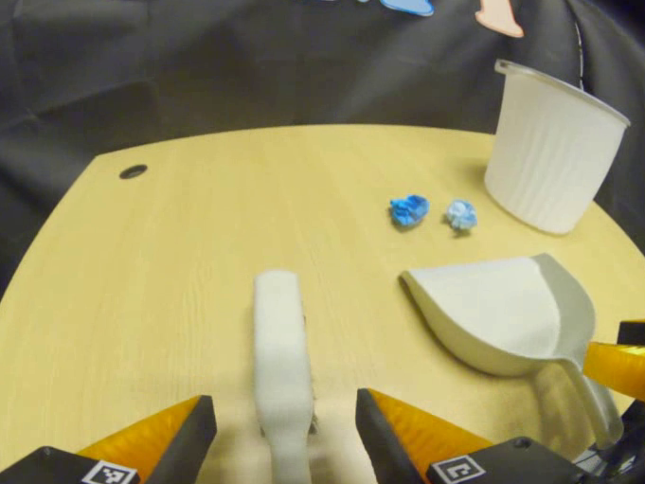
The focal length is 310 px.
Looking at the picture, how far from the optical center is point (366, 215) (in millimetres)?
401

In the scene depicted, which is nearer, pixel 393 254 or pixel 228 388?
pixel 228 388

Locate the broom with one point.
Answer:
(281,359)

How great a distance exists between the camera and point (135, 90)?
477 millimetres

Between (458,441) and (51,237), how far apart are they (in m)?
0.542

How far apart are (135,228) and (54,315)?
0.173 metres

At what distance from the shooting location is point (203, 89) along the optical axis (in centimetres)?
52.8

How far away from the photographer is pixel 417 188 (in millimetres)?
469

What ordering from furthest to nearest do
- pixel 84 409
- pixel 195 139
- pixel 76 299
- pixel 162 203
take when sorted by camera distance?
1. pixel 195 139
2. pixel 162 203
3. pixel 76 299
4. pixel 84 409

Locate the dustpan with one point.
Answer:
[498,313]

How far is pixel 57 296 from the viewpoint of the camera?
247 mm

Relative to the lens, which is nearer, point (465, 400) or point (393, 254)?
point (465, 400)

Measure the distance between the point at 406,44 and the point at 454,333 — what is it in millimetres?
710

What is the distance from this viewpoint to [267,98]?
0.590m

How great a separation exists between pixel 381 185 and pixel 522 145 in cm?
25.5

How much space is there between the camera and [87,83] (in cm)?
41.7

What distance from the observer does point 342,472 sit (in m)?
0.159

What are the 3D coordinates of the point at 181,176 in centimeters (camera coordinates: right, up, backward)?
(-23.4, 12.9, -45.5)

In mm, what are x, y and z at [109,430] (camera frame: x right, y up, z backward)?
(-167, -175, -150)
